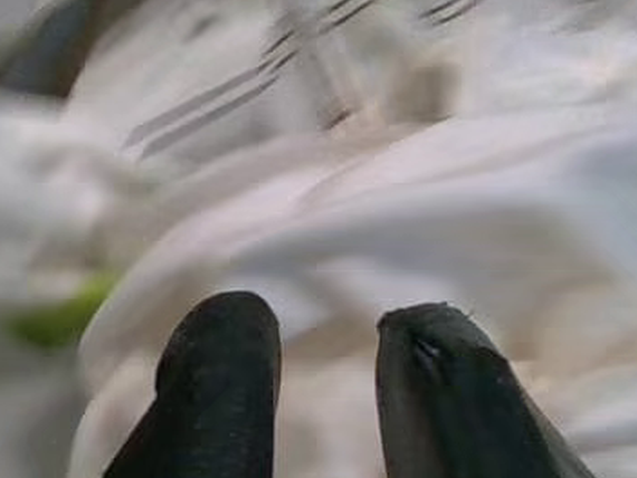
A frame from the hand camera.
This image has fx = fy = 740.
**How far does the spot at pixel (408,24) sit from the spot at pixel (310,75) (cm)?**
Approx. 3.9 cm

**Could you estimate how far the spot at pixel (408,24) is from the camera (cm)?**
Approx. 25.2 cm

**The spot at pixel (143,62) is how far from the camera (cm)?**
Approx. 23.9 cm

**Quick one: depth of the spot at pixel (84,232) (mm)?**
Approx. 203 mm

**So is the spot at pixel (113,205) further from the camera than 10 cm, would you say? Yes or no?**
Yes

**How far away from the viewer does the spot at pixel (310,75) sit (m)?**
Approx. 0.243 m

